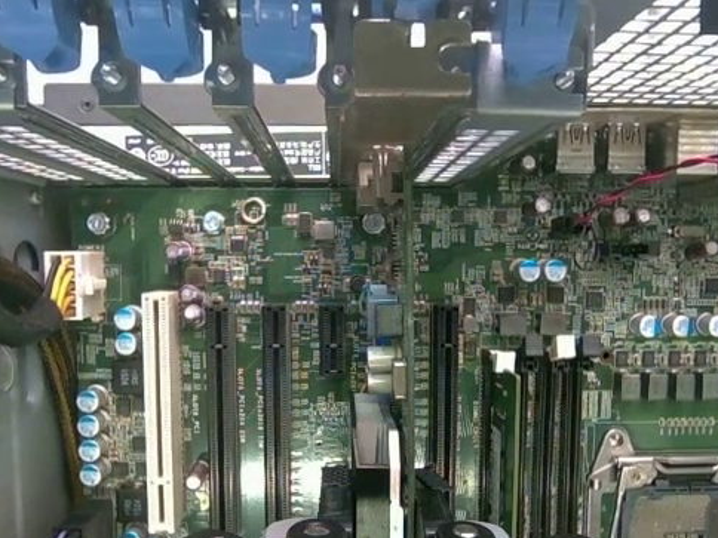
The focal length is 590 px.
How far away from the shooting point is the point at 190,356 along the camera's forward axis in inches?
8.36

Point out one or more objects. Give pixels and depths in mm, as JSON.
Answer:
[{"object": "processor socket", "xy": [687, 510], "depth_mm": 220}, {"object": "motherboard", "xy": [594, 313], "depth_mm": 219}, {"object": "blue clips", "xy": [273, 15], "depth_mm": 93}, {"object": "gpu", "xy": [383, 443], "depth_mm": 126}]

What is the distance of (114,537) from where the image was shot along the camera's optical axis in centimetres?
20.7

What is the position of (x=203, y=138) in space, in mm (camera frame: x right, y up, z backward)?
(-37, 31, -142)

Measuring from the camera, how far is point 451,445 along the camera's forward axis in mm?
215

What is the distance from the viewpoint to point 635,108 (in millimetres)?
184

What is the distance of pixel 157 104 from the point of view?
11.2cm

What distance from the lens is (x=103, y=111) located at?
0.379ft

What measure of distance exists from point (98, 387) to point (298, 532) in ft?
0.45

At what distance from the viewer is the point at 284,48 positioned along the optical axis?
9.7 centimetres

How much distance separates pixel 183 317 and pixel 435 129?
0.13 m

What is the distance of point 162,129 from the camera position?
0.420 ft

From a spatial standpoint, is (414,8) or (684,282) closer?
(414,8)

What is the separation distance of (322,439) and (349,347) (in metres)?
0.04

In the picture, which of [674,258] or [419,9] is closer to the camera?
[419,9]

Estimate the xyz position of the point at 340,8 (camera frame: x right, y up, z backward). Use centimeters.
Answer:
(-0.3, 4.5, -10.2)

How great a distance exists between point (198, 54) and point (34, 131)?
48mm

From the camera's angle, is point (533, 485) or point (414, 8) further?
point (533, 485)
